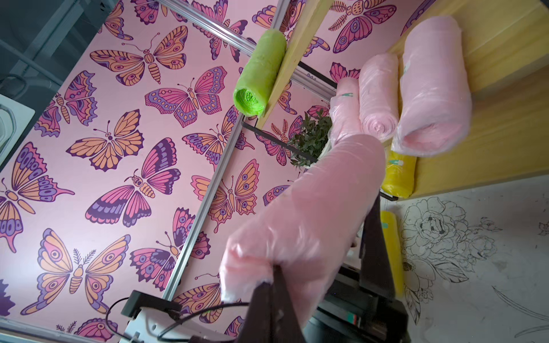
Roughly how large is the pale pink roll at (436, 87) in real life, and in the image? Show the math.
Actual size ~ 14.6 cm
Edge pixels: (428, 156), (445, 16)
Size in the image = sqrt((445 - 428)**2 + (156 - 16)**2) = 141 px
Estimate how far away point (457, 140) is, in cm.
17.8
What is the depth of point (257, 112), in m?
0.30
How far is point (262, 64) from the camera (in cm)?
28.2
